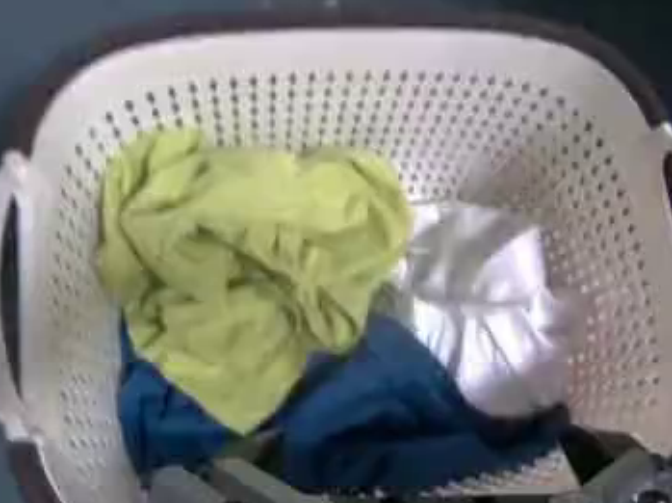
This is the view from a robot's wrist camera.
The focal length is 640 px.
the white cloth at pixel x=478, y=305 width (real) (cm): 15.0
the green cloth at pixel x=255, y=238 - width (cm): 19.0
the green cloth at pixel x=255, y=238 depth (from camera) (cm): 43.3
